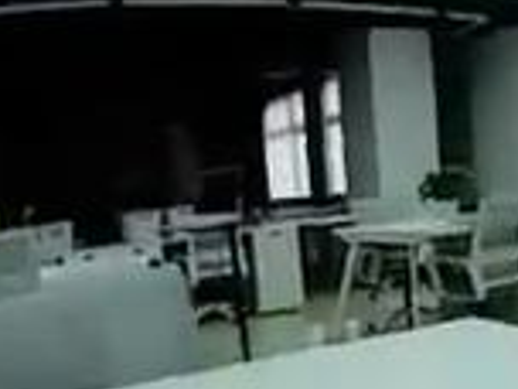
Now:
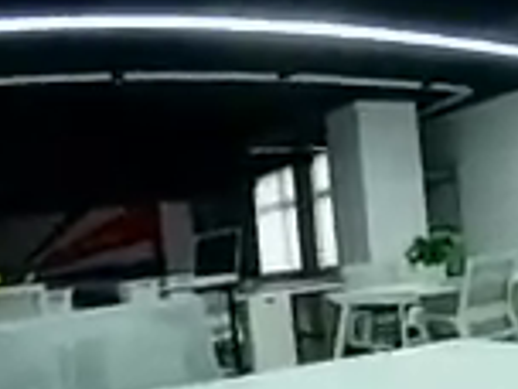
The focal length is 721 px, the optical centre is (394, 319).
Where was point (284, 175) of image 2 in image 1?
[294, 100]
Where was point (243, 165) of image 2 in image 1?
[252, 90]
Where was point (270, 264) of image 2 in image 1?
[278, 190]
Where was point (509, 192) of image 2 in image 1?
out of view
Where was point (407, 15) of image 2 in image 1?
out of view
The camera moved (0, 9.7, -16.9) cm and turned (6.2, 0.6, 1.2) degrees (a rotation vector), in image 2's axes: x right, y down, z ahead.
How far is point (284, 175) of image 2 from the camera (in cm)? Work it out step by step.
In image 1: (294, 100)
Lens distortion: too large to triangulate
Estimated depth ≈ 619.0 cm
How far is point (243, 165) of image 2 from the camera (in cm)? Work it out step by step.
In image 1: (252, 90)
Lens distortion: too large to triangulate
Estimated depth ≈ 602.2 cm
